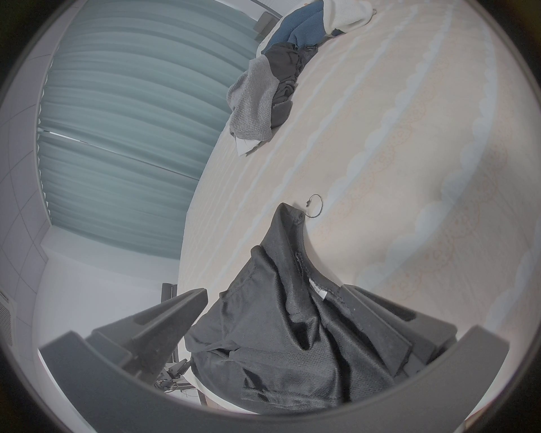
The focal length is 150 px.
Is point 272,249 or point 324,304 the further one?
point 272,249

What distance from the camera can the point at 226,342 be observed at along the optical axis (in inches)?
6.57

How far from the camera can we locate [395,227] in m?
0.08

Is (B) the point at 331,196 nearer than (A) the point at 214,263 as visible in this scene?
Yes

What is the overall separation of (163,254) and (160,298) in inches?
28.28

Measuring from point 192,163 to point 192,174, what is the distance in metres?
0.13

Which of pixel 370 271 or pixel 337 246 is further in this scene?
pixel 337 246

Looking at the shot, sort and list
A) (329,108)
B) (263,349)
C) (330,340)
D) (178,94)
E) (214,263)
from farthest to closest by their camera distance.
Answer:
1. (178,94)
2. (214,263)
3. (329,108)
4. (263,349)
5. (330,340)

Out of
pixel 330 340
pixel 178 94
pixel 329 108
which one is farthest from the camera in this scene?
pixel 178 94

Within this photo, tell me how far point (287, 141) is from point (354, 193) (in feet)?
0.49

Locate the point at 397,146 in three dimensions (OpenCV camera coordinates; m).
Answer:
(0.104, -0.057, 0.088)

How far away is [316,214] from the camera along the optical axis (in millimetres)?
143

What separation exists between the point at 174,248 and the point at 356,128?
259.8 cm

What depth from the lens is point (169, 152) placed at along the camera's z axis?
122.2 cm

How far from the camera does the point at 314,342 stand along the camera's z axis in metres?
0.09

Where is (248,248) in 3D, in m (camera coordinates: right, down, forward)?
(-0.035, 0.050, 0.229)

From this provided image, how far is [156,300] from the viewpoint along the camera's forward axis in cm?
174.5

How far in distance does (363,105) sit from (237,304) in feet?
0.98

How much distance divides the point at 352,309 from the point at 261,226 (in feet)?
0.53

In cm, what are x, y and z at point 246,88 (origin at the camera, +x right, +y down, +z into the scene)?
(-4.3, -23.2, 20.8)

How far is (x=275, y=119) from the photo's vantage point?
240 millimetres

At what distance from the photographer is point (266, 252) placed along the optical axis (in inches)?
6.52

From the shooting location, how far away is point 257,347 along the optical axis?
0.12 meters
